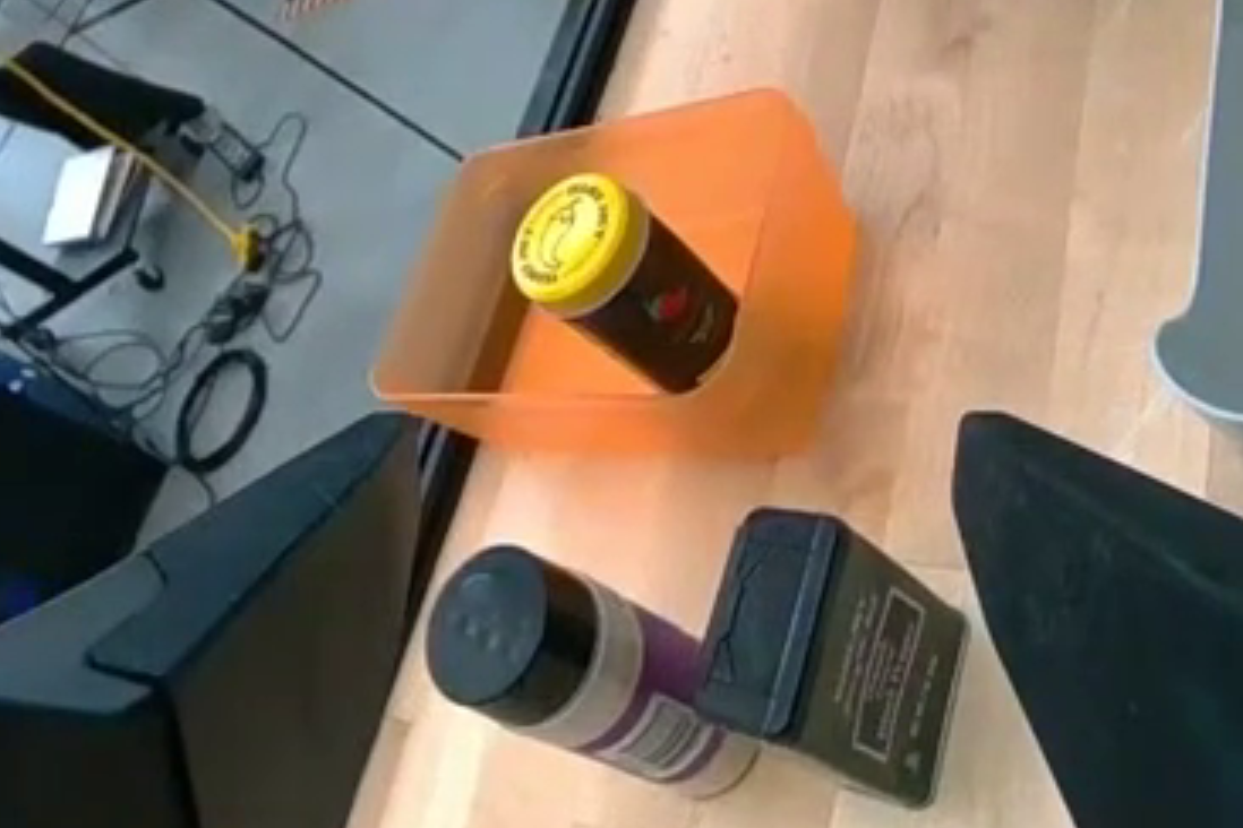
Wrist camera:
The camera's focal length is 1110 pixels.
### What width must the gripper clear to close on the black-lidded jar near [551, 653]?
0.041 metres.

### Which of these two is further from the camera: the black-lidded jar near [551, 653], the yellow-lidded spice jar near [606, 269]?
The yellow-lidded spice jar.

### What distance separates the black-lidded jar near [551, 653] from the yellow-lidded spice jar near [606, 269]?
0.119 metres.

